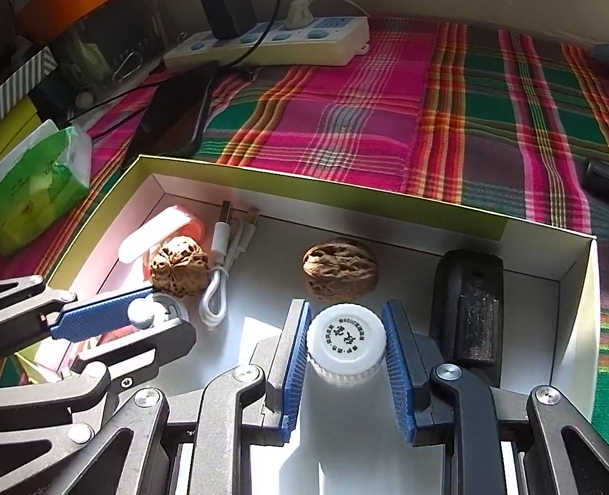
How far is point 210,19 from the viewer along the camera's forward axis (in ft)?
0.981

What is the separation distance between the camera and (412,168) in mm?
175

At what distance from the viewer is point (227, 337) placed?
14.5 cm

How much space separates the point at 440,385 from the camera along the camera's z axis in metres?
0.074

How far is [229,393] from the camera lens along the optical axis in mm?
76

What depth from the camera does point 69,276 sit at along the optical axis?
0.157 meters

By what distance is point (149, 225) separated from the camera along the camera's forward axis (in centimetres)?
16.4

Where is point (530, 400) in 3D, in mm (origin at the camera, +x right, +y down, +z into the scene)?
(53, 39, 61)

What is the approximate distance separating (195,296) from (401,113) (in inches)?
6.86

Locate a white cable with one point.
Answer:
(221, 275)

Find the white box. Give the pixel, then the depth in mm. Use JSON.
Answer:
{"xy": [580, 296], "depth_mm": 90}

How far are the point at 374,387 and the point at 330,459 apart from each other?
0.034m

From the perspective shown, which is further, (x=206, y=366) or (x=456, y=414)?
(x=206, y=366)

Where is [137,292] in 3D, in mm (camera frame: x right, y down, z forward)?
(-79, 22, 142)

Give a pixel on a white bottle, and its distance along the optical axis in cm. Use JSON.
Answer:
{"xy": [346, 342], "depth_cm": 10.8}

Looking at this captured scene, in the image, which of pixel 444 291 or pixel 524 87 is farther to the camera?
pixel 524 87

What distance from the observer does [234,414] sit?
0.225 ft

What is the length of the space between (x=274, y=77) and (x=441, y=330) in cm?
26.4

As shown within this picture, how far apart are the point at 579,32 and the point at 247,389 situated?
17.66 inches

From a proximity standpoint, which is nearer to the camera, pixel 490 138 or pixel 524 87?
pixel 490 138
